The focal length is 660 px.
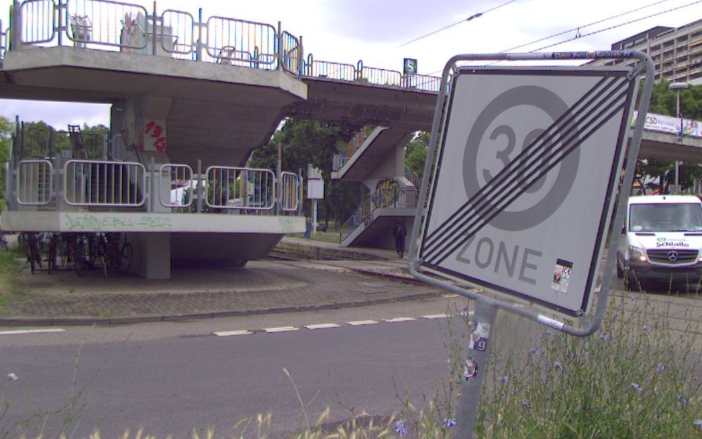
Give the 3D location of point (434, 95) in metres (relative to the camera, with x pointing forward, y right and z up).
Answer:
(25.20, 3.16, 4.51)

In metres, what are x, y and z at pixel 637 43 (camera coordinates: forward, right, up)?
(2.13, 0.92, 0.54)

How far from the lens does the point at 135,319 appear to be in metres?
9.56

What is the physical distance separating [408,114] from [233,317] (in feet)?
59.4

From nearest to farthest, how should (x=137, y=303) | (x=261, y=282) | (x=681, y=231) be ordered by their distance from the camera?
(x=137, y=303) < (x=261, y=282) < (x=681, y=231)

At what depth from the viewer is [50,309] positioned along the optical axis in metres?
9.79

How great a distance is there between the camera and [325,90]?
77.3ft

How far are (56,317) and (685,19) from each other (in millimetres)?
9322

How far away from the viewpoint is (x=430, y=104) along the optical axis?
1011 inches

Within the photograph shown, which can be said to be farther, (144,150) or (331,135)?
(331,135)

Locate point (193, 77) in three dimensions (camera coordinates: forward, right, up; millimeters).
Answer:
(13006, -3115, 2685)

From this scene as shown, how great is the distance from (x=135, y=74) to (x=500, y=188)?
38.3 feet

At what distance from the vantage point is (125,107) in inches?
679

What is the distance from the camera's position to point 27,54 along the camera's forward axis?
1191 cm

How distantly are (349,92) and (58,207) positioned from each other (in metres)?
14.0

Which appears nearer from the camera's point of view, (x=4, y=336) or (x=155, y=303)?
(x=4, y=336)

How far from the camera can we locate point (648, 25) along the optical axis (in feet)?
7.12

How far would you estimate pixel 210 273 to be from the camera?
48.7ft

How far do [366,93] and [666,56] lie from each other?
22.5 meters

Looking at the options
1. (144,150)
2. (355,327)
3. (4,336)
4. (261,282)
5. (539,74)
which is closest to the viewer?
(539,74)

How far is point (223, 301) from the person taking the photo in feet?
35.9

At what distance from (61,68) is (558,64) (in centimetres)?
1194

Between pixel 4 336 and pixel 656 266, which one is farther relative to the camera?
pixel 656 266
